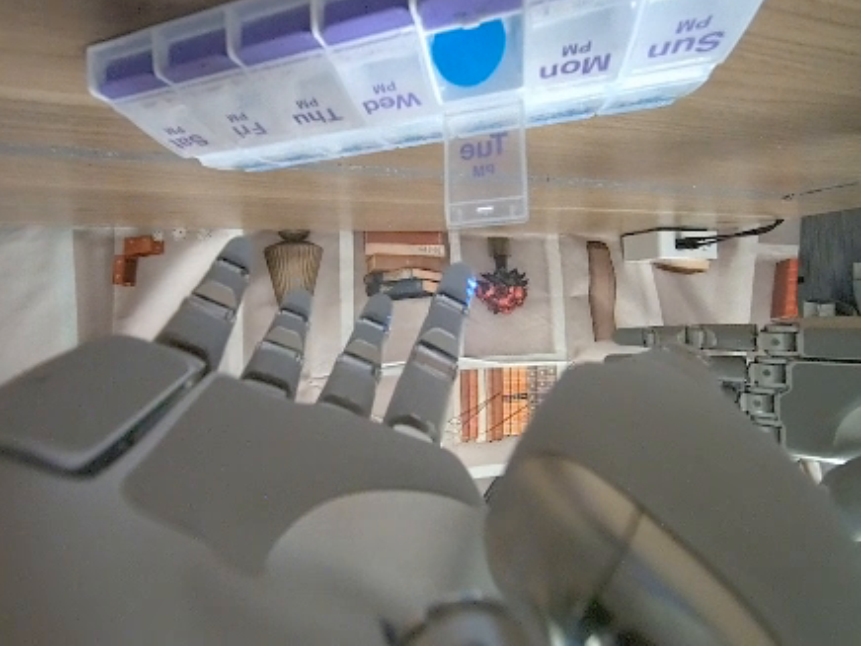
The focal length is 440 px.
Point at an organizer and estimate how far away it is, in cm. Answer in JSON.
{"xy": [478, 36], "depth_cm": 13.9}
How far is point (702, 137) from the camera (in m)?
0.298
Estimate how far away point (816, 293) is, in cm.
154.1
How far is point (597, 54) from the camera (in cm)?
14.2
